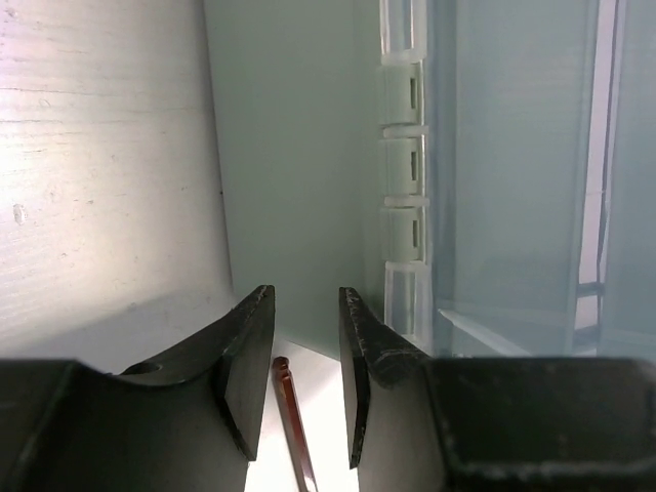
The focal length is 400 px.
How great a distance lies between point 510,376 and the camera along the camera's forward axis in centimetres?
3.4

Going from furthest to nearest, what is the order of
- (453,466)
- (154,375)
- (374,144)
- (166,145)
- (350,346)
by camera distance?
(166,145), (374,144), (350,346), (154,375), (453,466)

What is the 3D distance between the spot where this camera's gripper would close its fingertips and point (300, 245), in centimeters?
2.4

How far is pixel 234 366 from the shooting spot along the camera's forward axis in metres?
0.084

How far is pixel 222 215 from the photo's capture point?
204 millimetres

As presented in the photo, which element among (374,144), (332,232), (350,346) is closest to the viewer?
(350,346)

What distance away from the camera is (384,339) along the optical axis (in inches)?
3.65

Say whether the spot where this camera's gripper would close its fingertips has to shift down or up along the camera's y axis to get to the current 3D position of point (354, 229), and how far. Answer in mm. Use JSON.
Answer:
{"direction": "up", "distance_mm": 24}

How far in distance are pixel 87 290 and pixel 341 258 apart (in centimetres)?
9.6

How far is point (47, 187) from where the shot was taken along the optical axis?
0.448 ft

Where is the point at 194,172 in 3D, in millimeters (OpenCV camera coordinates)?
(-59, -36, 187)

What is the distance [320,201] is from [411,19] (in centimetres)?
6.7

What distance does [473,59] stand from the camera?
11.1 centimetres

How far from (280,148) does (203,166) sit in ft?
0.165

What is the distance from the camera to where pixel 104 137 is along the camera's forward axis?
151 millimetres

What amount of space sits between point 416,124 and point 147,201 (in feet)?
0.379

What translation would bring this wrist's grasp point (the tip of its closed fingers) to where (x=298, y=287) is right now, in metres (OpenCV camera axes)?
(-0.004, -0.001, 0.022)

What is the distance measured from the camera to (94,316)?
0.153 m

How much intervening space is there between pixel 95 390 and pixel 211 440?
3.5 cm

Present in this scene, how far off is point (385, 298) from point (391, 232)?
0.87 inches

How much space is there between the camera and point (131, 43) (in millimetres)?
157

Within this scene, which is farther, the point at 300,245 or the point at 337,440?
the point at 337,440

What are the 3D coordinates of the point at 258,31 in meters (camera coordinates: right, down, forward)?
(-0.024, -0.085, 0.156)

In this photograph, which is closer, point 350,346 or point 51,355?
point 350,346

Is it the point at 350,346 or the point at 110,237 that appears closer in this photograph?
the point at 350,346

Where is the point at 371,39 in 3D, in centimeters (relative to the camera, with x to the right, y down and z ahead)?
(1.5, -6.1, 11.7)

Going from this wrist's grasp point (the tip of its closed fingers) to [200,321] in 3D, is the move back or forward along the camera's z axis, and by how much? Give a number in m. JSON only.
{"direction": "forward", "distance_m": 0.047}
